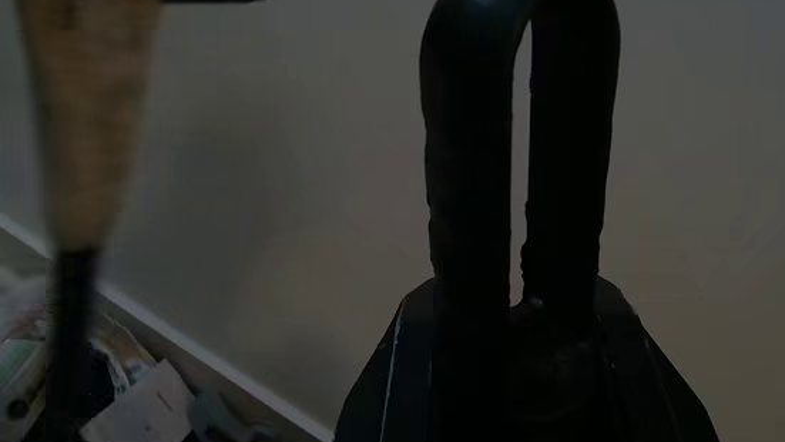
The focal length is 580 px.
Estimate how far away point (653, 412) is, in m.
0.07
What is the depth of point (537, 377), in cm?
7.2
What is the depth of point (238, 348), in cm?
60.5
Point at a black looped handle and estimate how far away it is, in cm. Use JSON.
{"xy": [495, 26], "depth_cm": 6.1}
